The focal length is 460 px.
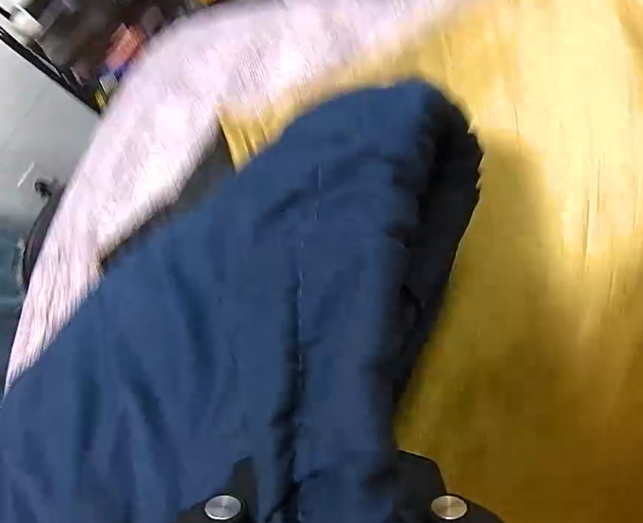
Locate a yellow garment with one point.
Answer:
[632, 266]

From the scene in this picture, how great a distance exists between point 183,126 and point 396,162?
10.84 inches

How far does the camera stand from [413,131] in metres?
0.12

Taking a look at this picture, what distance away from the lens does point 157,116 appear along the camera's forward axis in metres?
0.38

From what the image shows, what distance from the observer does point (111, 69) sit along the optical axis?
535 mm

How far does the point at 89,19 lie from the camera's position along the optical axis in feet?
1.60

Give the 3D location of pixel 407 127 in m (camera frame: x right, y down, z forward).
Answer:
(0.023, -0.037, 0.121)

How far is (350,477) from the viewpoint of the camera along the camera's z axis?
0.07 m

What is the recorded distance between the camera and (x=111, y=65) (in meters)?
0.53

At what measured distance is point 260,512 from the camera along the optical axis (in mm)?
72

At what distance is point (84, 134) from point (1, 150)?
0.24 m

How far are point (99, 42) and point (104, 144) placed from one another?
208 millimetres

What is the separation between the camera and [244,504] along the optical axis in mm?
73

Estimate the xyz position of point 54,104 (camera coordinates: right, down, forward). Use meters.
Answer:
(-0.683, -0.423, 0.992)
